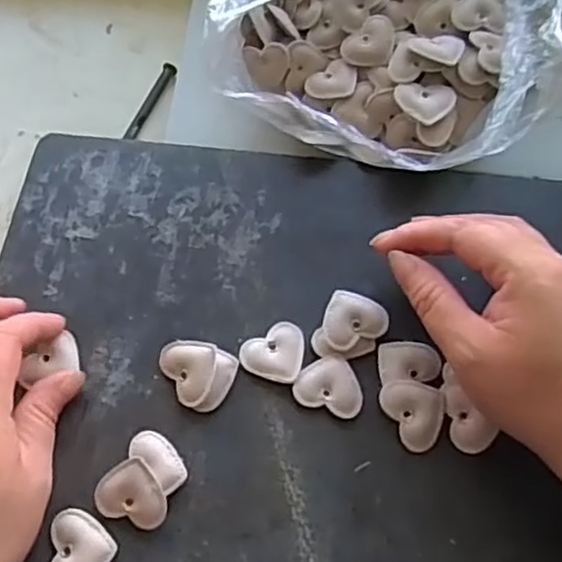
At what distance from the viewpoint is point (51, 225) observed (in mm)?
395

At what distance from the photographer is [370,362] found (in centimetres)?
36.8

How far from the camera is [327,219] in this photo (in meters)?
0.41

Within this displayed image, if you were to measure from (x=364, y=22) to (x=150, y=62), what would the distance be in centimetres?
15.4

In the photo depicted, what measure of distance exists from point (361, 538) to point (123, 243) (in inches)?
7.70

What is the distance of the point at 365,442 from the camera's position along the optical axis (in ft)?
1.16

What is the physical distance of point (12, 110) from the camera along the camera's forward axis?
0.46 m

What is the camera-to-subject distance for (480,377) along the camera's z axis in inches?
12.30

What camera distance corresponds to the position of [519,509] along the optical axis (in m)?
0.34

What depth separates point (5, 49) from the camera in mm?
478

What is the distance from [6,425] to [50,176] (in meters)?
0.16

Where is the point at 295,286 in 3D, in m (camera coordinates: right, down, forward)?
(0.008, 0.003, 0.385)

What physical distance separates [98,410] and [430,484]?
0.541 ft

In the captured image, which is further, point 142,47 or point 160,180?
point 142,47

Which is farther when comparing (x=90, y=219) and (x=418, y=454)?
(x=90, y=219)

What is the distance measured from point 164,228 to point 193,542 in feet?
0.54

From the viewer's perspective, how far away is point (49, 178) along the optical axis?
406 mm

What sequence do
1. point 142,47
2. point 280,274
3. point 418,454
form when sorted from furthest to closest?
point 142,47, point 280,274, point 418,454

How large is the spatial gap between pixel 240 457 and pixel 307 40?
10.01 inches

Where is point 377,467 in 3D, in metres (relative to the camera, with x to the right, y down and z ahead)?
(0.046, 0.089, 0.350)

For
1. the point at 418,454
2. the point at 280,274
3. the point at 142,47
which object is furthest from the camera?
the point at 142,47

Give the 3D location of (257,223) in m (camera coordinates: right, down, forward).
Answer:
(-0.014, -0.033, 0.400)
